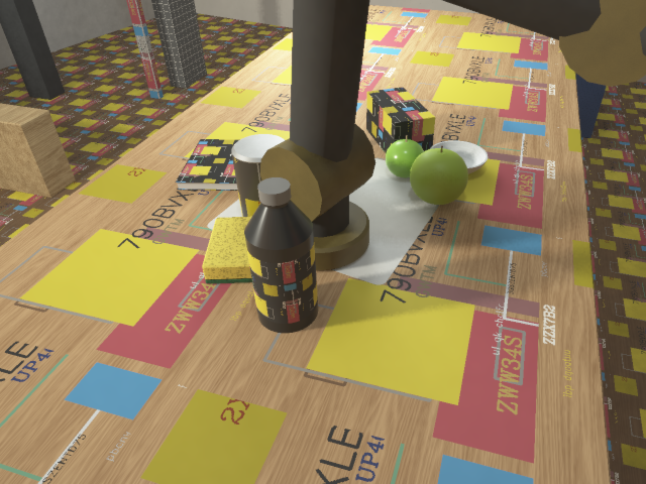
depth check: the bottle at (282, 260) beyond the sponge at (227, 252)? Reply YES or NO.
NO

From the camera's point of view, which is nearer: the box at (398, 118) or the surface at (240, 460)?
surface at (240, 460)

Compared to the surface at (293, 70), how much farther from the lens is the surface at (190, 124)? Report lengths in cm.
46.5

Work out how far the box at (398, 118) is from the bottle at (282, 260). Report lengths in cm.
40.9

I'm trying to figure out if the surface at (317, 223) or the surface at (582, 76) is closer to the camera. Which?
surface at (582, 76)

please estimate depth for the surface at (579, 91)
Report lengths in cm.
227.4

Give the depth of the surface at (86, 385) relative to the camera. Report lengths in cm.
52.9

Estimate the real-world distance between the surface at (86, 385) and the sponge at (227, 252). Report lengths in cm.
20.5

